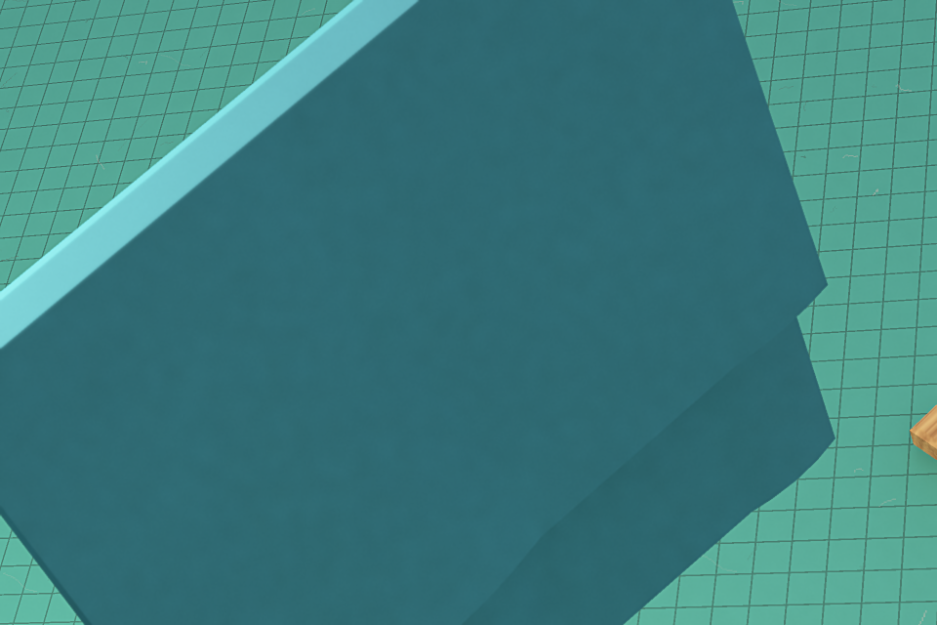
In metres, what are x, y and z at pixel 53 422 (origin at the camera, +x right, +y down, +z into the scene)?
(-0.078, 0.021, 0.481)

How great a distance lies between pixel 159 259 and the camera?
1.570 ft

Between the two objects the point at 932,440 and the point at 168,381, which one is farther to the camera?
the point at 932,440

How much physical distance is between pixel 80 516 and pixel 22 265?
556 mm

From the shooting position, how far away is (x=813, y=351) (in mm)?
895

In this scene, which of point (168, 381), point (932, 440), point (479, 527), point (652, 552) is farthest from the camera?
point (932, 440)

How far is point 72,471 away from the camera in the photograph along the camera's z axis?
0.490 metres

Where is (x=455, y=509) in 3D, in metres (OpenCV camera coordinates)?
(-0.003, 0.043, 0.565)

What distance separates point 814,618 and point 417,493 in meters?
0.306

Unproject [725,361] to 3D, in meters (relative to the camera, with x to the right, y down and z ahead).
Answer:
(0.060, 0.012, 0.603)

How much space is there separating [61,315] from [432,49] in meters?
0.089

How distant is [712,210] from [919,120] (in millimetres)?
392

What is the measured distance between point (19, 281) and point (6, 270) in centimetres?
58.0

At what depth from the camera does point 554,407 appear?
572 millimetres

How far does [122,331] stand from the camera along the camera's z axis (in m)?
0.481

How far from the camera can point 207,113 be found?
3.490ft

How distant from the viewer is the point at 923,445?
0.850 metres

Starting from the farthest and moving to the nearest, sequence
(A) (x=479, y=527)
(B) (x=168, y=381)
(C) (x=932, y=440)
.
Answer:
(C) (x=932, y=440) > (A) (x=479, y=527) > (B) (x=168, y=381)

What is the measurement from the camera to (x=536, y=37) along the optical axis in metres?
0.514

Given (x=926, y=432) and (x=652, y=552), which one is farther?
(x=926, y=432)

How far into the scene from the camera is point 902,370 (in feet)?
2.884

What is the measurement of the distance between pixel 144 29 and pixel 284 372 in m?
0.619

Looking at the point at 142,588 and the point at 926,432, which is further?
the point at 926,432
